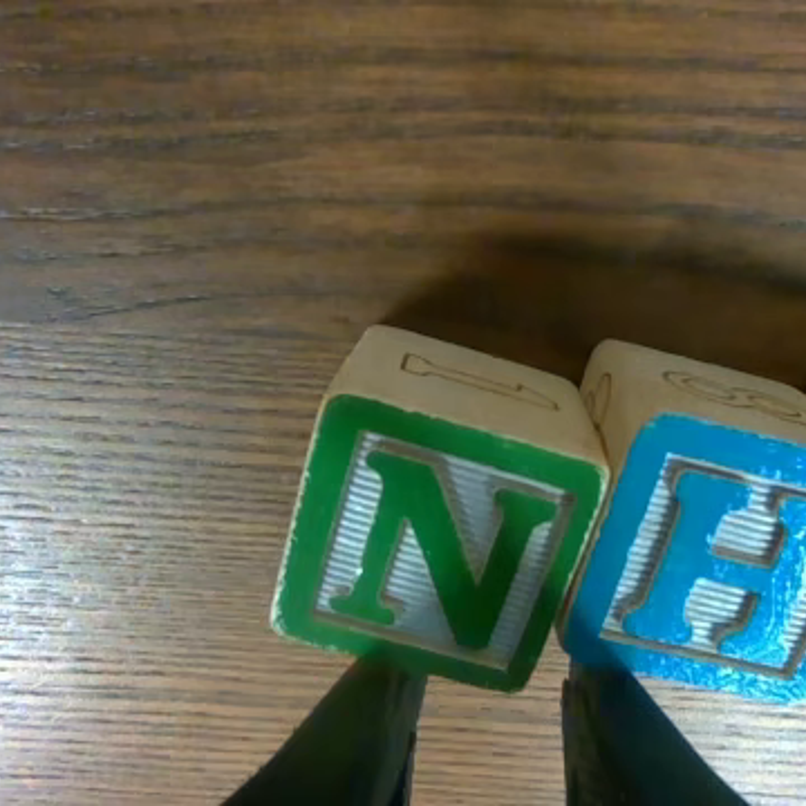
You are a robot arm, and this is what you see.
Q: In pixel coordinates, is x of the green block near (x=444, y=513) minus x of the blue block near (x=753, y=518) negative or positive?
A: negative
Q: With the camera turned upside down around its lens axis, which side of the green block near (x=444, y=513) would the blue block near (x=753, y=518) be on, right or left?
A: left
